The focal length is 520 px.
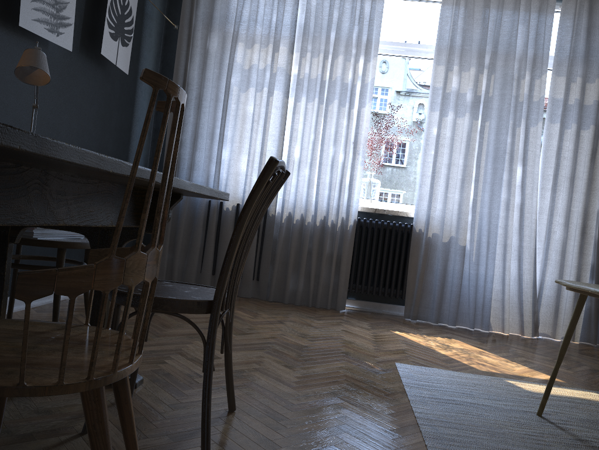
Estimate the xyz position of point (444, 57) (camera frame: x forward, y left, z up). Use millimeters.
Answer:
(3990, -1118, 1353)

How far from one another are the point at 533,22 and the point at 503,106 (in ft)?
2.27

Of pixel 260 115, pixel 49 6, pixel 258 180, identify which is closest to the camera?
pixel 258 180

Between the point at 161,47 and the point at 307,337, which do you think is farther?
the point at 161,47

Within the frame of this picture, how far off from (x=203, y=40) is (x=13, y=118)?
76.3 inches

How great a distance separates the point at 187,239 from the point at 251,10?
6.21 feet

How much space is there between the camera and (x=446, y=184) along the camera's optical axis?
3.98 m

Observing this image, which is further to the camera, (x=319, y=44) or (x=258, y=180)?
(x=319, y=44)

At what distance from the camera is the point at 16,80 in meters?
2.59

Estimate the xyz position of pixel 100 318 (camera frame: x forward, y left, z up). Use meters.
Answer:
(0.76, 0.29, -0.13)

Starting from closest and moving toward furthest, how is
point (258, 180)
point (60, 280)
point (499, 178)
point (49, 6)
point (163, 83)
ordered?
point (60, 280) → point (163, 83) → point (258, 180) → point (49, 6) → point (499, 178)

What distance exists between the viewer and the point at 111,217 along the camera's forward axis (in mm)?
1576

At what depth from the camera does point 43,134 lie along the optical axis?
9.40 ft

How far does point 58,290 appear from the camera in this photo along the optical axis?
0.71 m

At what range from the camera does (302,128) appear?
4.10 m

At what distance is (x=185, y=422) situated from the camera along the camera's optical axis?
5.18ft

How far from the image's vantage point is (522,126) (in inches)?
155

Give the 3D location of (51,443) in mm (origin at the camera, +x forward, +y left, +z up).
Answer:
(1344, 643, -543)

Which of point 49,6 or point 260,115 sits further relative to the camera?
point 260,115

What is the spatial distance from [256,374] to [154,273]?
4.45 ft

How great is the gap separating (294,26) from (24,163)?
134 inches

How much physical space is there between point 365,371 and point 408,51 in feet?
9.84

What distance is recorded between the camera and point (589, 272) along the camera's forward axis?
153 inches
